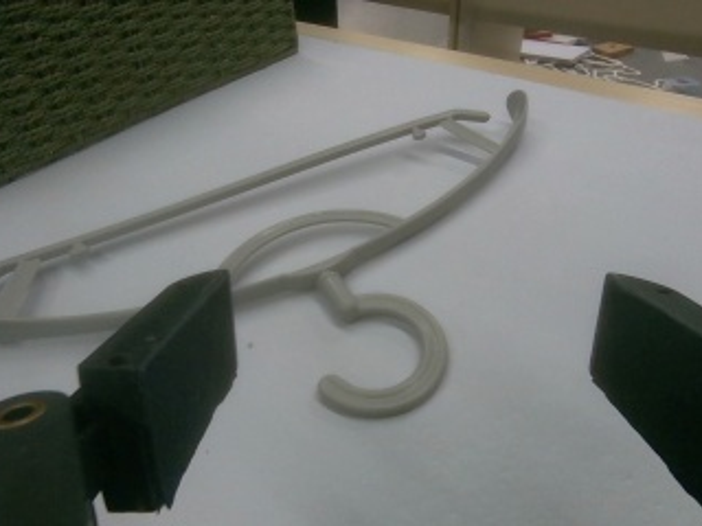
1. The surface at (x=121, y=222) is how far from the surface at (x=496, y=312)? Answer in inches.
8.8
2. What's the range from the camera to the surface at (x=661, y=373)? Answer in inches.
3.1
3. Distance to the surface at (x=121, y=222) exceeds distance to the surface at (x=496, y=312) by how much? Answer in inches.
2.7
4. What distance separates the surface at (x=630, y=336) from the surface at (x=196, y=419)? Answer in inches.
3.1
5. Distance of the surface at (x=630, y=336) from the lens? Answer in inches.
3.4
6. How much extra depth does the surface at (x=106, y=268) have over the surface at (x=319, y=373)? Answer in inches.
2.5
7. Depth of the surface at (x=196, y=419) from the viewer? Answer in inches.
3.2
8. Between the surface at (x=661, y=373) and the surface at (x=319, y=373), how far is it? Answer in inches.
5.7
